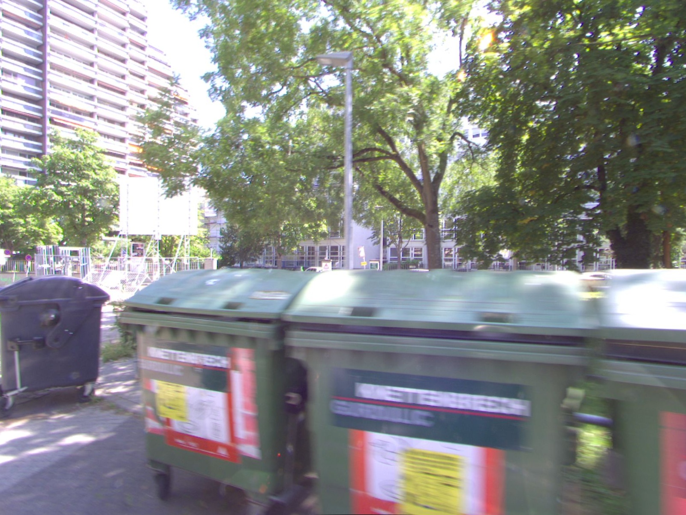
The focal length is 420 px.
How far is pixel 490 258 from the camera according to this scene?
52.0ft

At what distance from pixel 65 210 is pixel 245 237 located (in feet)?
61.8

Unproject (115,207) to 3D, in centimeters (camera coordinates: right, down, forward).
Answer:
(-1658, -349, 3187)

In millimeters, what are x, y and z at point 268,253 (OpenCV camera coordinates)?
(-10781, -484, 62487)

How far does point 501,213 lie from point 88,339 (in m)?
13.7

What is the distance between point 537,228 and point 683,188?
13.5 feet

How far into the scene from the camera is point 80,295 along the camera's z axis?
4864 millimetres

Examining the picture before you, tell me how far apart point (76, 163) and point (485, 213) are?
29786 mm

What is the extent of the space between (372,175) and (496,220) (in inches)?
201

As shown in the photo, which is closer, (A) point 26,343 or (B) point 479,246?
(A) point 26,343

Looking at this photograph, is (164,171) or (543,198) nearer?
(164,171)

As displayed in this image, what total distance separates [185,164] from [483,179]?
15.0m

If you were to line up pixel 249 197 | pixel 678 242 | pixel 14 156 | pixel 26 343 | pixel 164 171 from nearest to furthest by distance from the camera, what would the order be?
pixel 26 343, pixel 164 171, pixel 249 197, pixel 678 242, pixel 14 156

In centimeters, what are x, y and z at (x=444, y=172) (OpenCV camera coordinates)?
(318, -254, 1303)

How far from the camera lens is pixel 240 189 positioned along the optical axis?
12.3 m

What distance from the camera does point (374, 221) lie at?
2122 centimetres

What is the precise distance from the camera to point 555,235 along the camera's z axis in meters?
14.0

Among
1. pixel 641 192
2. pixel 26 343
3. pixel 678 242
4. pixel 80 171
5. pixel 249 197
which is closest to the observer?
pixel 26 343

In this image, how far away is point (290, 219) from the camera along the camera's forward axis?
63.3 feet

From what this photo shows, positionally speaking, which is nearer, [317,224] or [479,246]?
[479,246]

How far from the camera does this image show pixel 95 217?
110 feet

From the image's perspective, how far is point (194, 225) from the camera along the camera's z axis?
27291mm

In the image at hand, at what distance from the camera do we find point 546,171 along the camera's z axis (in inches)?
604
